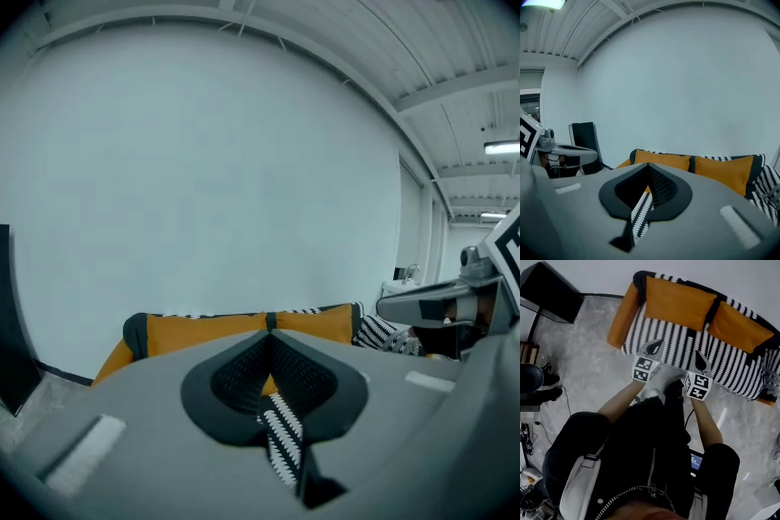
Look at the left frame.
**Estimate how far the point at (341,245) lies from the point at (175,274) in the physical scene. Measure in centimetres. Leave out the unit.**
105.0

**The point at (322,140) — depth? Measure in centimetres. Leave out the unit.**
85.5

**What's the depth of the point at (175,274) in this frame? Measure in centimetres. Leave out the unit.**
69.0

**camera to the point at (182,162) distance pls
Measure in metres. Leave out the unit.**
0.631

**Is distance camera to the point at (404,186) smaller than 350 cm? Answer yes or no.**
Yes.

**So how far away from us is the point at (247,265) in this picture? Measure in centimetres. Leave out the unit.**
79.9

